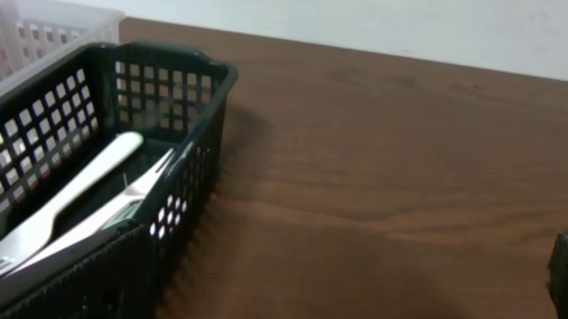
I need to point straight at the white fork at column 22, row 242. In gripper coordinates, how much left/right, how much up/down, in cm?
20.5 left; 11.7 down

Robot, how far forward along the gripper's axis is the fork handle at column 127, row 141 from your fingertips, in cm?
23.9

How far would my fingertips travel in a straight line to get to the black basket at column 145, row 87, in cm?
31.4

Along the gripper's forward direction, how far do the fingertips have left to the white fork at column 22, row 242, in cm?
13.0

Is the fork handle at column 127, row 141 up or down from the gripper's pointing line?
down

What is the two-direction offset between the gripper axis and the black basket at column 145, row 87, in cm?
17.2 left; 6.3 down

